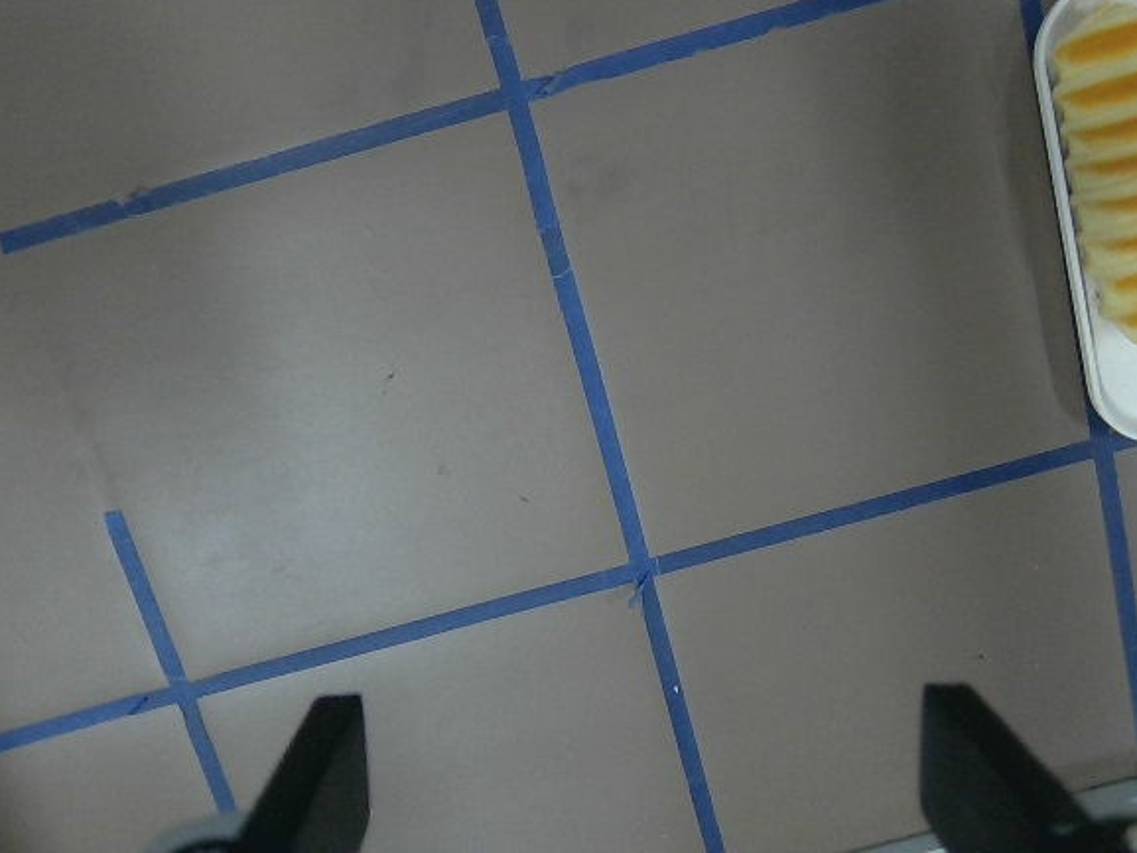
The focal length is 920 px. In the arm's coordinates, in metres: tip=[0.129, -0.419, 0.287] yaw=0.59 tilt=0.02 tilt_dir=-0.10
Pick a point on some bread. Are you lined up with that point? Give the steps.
Bread: at (1128, 60)
Going straight down, the gripper lands at: (588, 427)
Offset right in the image ≈ 0.229 m
Offset up in the image ≈ 0.159 m
Image right, in the arm's axes = (cos(yaw), sin(yaw)) = (cos(0.59), sin(0.59)) = (0.831, 0.556)
Image up, in the arm's axes = (-sin(yaw), cos(yaw)) = (-0.556, 0.831)
Move = offset right * image right + offset up * image up = 0.229 * (0.831, 0.556) + 0.159 * (-0.556, 0.831) = (0.102, 0.259) m
New position = tip + move = (0.129, -0.419) + (0.102, 0.259) = (0.231, -0.160) m
Length of the move = sqrt(0.102^2 + 0.259^2) = 0.278 m
Lined up (within 0.02 m)? 0.278 >= 0.02, so no
